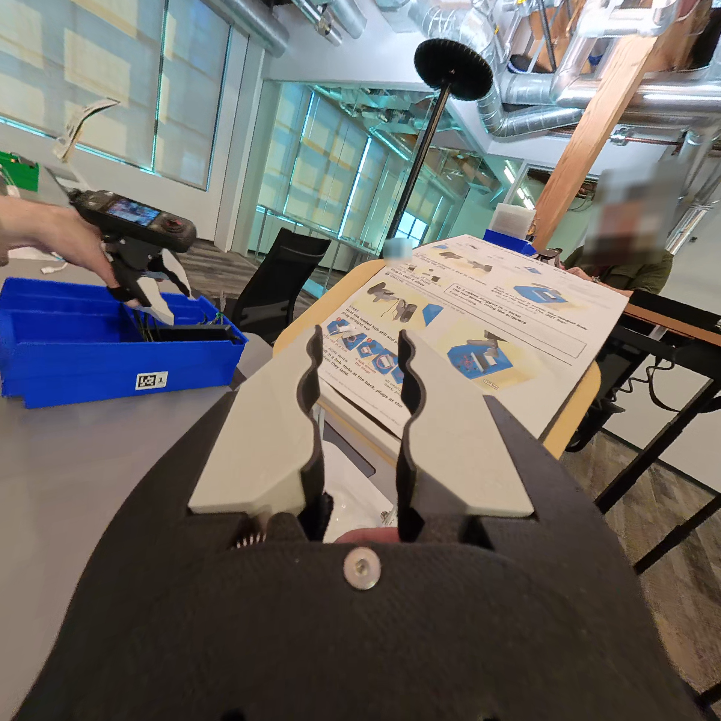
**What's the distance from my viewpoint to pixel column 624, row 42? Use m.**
1.86 metres

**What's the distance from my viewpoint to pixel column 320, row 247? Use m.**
1.45 metres

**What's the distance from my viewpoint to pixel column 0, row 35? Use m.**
2.87 metres

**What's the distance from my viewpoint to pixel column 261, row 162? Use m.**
4.65 metres

